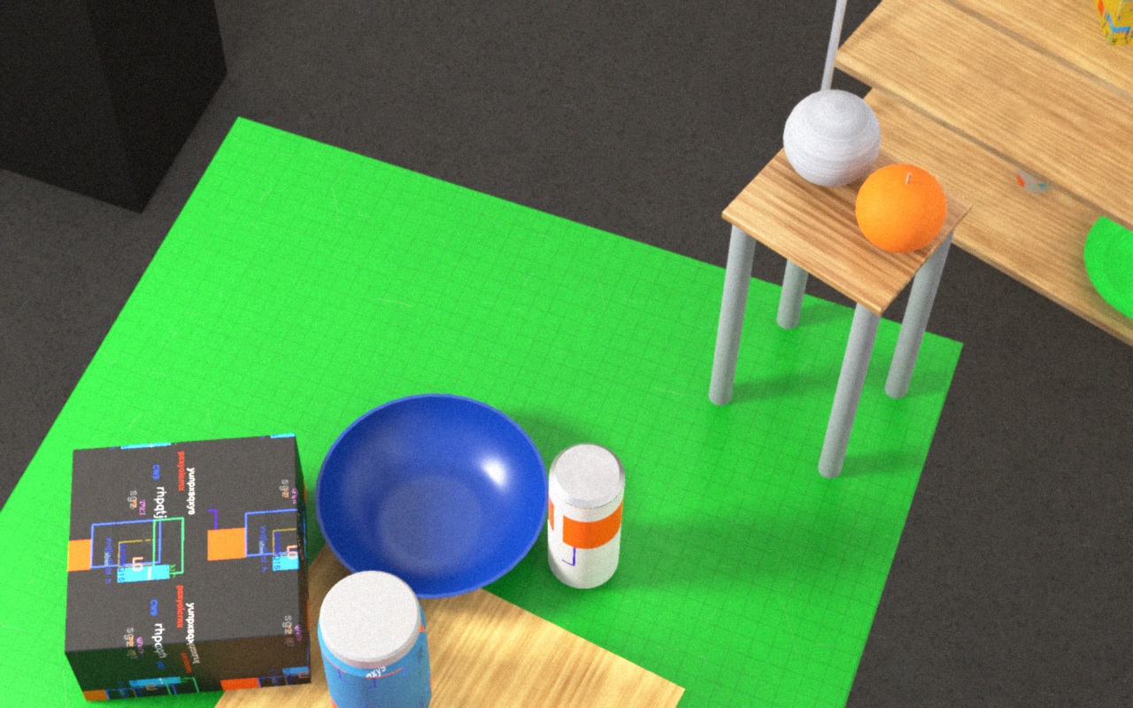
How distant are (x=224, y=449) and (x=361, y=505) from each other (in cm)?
12.2

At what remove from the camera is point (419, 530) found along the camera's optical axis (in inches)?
61.23

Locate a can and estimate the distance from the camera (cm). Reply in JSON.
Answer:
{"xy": [585, 514], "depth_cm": 143.3}

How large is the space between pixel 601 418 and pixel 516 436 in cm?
8.6

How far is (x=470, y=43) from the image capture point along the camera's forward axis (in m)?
3.016

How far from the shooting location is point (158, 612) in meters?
1.426

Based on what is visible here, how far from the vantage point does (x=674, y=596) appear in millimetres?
1534

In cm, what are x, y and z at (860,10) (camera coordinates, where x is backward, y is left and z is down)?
(-306.3, -43.9, -51.3)

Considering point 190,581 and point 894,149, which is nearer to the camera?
point 190,581

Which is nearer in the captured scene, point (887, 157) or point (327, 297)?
point (887, 157)

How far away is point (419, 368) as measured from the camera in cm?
164.0

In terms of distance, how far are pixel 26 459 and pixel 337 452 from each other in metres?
1.193

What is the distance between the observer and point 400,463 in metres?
1.582

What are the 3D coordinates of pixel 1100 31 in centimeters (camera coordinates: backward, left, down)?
(-247.2, -64.3, -38.8)

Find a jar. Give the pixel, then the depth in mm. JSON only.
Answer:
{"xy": [374, 643], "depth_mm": 1364}

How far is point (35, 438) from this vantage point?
104.03 inches

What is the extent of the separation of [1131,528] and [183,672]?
150.8 cm

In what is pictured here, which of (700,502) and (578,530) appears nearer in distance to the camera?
(578,530)

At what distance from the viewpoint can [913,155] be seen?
2.899m
